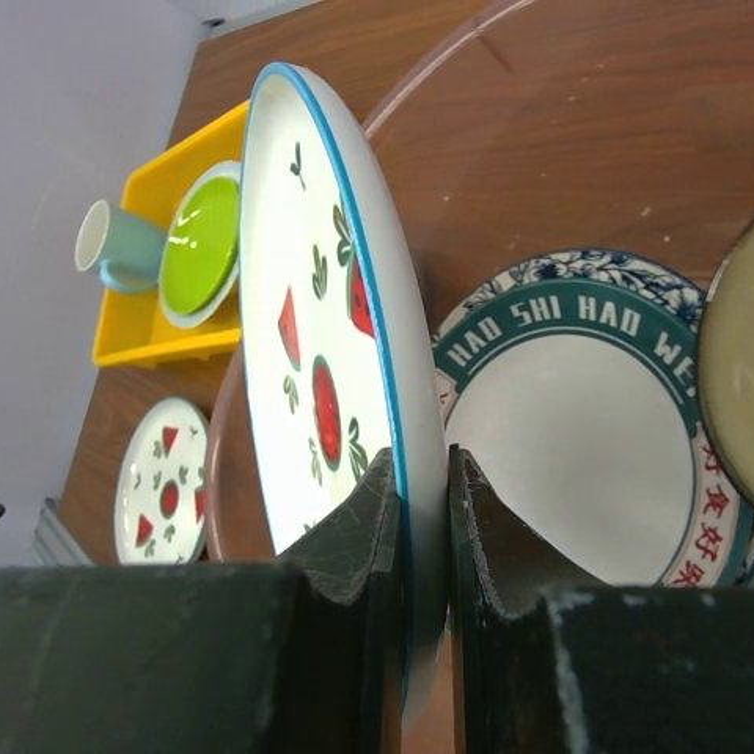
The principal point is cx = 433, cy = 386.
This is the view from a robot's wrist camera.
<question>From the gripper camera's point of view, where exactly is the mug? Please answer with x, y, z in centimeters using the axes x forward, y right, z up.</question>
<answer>(66.6, -34.2, 15.1)</answer>
